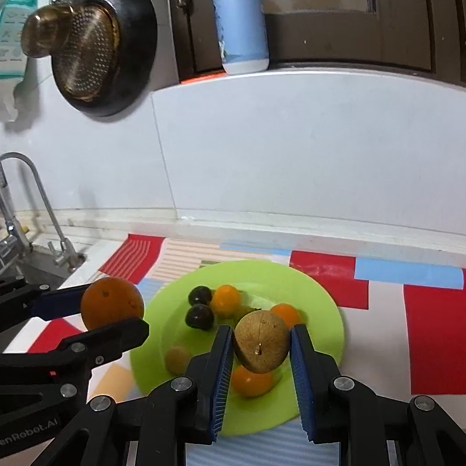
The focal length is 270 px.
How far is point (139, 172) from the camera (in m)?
0.382
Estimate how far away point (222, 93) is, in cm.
27.8
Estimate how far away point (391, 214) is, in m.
0.311
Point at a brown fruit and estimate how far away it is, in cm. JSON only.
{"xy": [262, 342], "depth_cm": 10.7}
